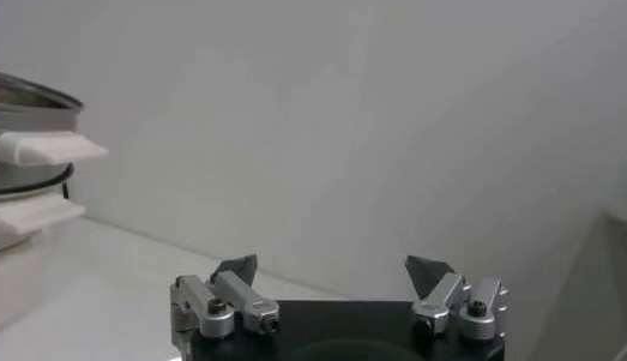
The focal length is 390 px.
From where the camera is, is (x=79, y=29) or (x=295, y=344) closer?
(x=295, y=344)

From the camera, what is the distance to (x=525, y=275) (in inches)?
25.43

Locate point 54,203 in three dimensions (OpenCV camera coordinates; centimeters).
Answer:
(-24.3, 2.1, 36.8)

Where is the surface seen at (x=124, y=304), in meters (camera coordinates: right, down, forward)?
(-0.231, 0.150, 0.481)

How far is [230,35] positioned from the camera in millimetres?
625

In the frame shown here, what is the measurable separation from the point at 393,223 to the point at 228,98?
341 mm

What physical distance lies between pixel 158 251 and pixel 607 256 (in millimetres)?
728

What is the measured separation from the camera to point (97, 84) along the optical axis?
651 mm

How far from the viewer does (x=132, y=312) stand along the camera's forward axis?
18.53 inches

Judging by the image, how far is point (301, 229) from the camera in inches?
26.18

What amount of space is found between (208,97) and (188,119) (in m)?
0.049

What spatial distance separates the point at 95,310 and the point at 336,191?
374mm

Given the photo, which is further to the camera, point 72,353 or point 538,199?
point 538,199

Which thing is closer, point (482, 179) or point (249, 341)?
point (249, 341)

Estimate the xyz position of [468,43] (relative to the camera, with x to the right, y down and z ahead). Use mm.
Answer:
(237, -209, 592)

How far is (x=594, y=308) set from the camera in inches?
25.44

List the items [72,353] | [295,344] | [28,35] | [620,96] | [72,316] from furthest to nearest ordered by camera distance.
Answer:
[28,35], [620,96], [72,316], [72,353], [295,344]

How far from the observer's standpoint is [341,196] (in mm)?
652

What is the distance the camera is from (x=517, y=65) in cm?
58.7

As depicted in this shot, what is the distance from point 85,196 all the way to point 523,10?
769 millimetres

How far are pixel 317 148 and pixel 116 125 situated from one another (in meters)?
0.341

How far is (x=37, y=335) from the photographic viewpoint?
39.2 centimetres

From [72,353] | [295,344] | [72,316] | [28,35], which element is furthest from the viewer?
[28,35]
